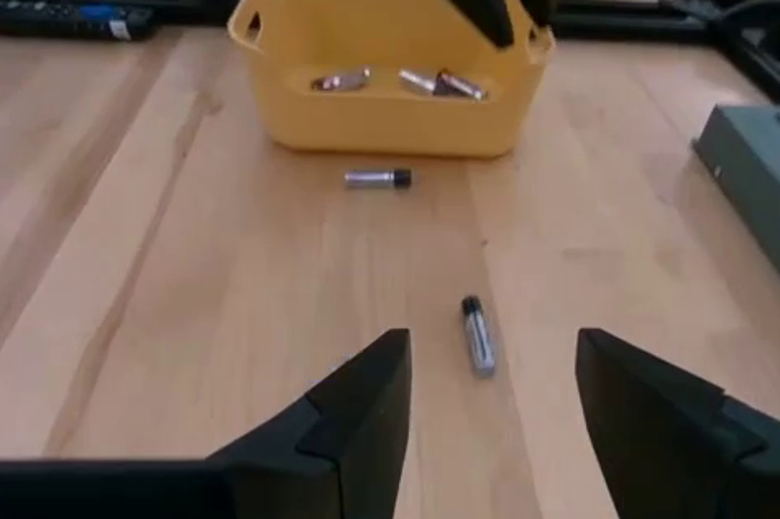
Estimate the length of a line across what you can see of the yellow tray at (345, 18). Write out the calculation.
Physical size ≈ 17.4 cm
Edge pixels: (247, 57), (542, 69)
Apparent size = √((542 - 247)² + (69 - 57)²) = 295 px
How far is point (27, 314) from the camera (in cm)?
25.2
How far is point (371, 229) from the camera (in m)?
0.32
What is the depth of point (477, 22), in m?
0.28
